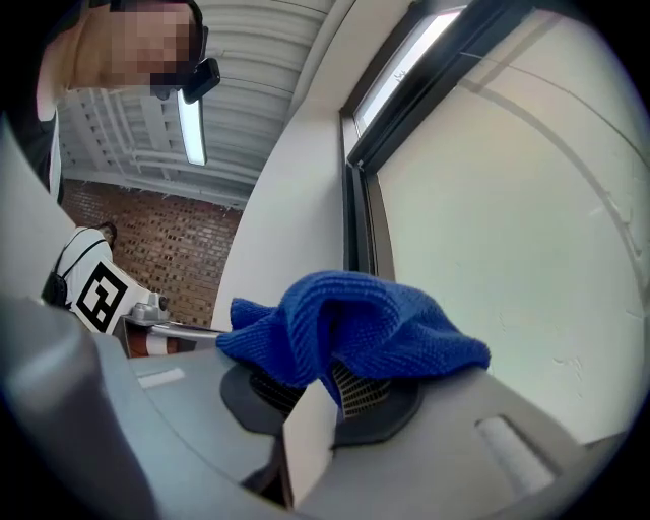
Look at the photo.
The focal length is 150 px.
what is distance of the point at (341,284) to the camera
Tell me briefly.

Relative to the camera, the point at (341,284) sits at a depth of 0.064 metres.

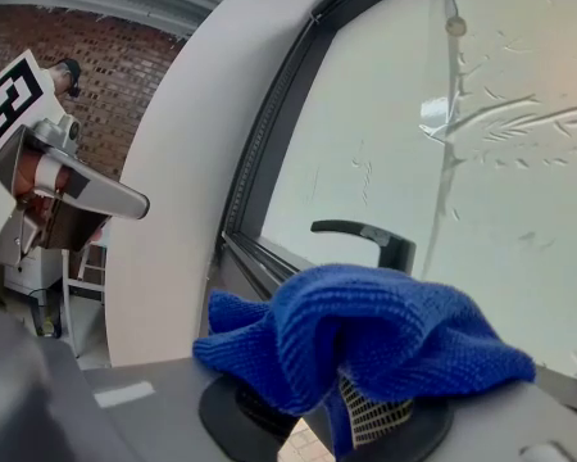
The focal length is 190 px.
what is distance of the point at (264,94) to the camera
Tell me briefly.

Relative to the camera, the point at (264,94) sits at a depth of 0.528 metres.

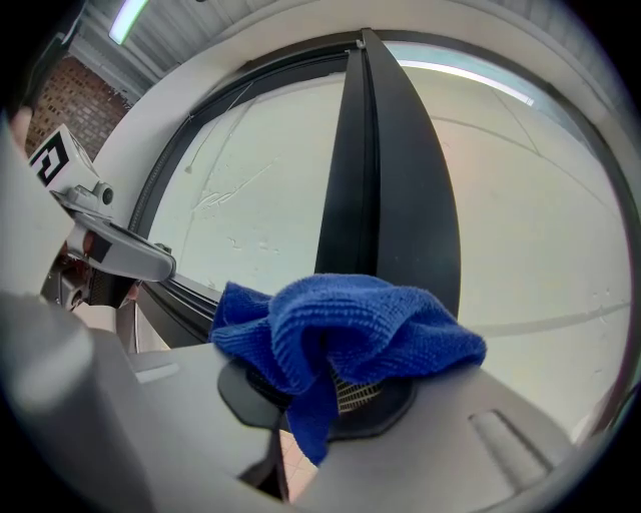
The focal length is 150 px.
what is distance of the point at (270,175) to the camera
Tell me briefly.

Relative to the camera, the point at (270,175) sits at a depth of 0.279 metres.

